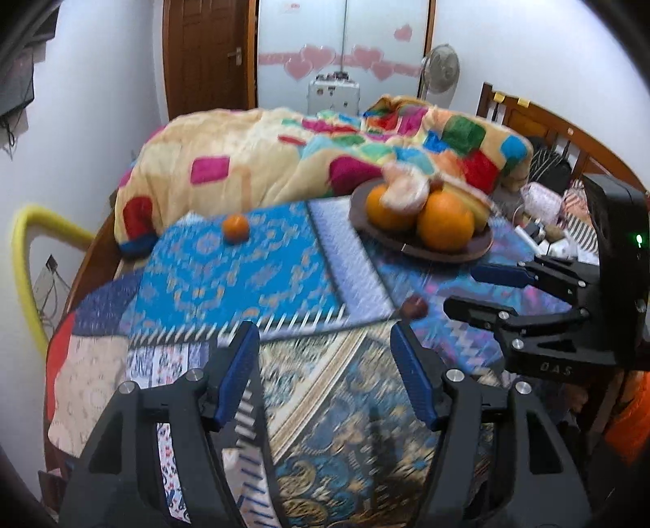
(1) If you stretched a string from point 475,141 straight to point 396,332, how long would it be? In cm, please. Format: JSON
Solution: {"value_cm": 77.7}
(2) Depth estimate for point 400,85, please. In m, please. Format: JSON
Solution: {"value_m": 1.740}
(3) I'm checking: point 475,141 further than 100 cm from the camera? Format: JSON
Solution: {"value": false}
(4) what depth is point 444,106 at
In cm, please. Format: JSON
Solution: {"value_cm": 162.8}
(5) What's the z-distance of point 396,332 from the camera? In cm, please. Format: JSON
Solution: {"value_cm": 10.7}
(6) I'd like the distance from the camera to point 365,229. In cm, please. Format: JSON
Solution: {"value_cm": 26.9}
